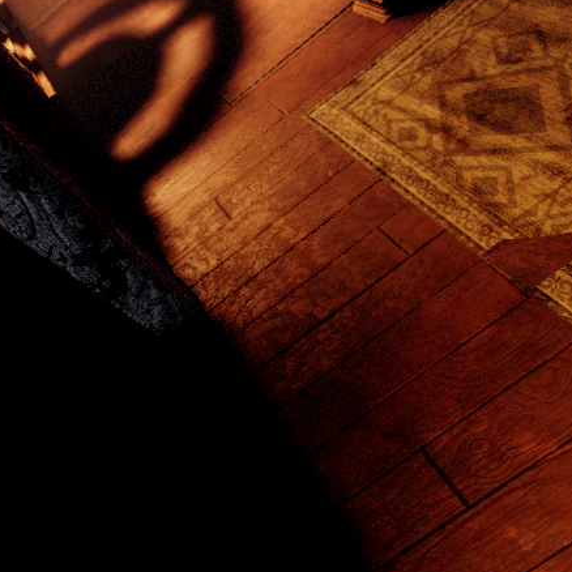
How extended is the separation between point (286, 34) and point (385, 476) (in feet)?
10.9

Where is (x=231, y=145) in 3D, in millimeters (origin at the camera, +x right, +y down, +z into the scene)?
(-411, -1005, 3100)

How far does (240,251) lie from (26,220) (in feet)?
4.11

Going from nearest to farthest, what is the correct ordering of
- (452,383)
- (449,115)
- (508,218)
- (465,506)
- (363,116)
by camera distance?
1. (465,506)
2. (452,383)
3. (508,218)
4. (449,115)
5. (363,116)

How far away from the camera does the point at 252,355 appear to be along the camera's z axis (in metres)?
2.17

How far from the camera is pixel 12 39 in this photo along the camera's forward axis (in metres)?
3.22

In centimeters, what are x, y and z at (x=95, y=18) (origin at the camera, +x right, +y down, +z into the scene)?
(-240, -332, 527)

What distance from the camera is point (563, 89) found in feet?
7.75

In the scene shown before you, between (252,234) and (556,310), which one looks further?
(252,234)

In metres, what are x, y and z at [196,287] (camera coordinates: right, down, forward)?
(-0.56, 0.02, 2.53)

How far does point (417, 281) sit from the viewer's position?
2.10 m

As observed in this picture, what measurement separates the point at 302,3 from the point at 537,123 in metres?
2.35

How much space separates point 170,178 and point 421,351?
222 centimetres

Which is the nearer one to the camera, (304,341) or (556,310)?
(556,310)

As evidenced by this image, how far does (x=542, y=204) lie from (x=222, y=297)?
5.31ft

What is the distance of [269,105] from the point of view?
3.18 m

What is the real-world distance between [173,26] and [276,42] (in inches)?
60.1

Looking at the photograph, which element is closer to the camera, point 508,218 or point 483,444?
point 483,444

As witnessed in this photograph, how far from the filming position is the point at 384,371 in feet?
6.32

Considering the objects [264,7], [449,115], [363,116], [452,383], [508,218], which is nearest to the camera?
[452,383]

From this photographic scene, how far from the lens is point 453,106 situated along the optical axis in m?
2.55

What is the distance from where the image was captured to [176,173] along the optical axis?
3165mm

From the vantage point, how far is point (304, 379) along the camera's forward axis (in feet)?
6.63
